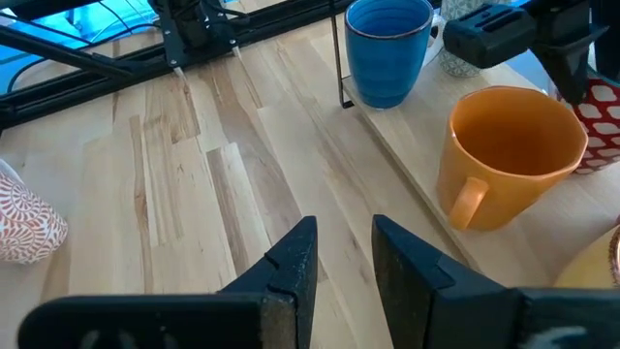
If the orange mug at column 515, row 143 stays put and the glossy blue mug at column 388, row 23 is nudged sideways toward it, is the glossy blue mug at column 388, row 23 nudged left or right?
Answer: right
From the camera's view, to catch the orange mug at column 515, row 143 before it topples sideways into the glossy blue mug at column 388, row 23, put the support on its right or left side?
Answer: left
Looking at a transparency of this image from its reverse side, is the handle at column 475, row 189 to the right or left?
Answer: left
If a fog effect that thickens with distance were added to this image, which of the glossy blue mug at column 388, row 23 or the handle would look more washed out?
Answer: the glossy blue mug
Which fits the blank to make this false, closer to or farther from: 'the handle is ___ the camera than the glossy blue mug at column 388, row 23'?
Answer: farther from
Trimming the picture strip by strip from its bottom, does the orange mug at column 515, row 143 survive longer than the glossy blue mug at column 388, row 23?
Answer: no
